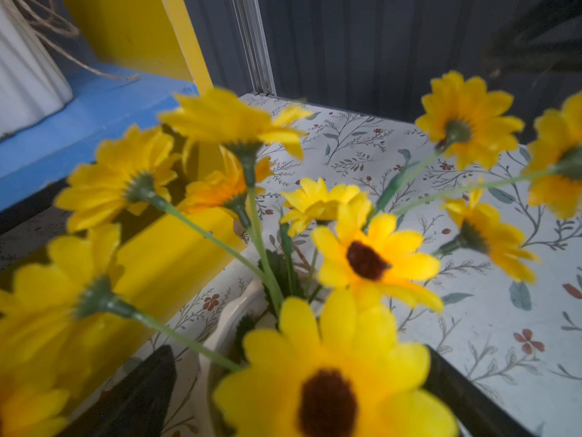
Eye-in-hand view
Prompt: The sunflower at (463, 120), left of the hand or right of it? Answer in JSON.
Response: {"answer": "right"}

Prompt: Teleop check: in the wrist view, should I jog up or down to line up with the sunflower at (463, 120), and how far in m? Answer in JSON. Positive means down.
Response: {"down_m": -0.076}

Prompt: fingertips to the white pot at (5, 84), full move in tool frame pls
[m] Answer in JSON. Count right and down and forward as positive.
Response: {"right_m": -0.143, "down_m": -0.089, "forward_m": 0.075}

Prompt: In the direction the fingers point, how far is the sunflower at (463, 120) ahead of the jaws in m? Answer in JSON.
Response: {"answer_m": 0.046}

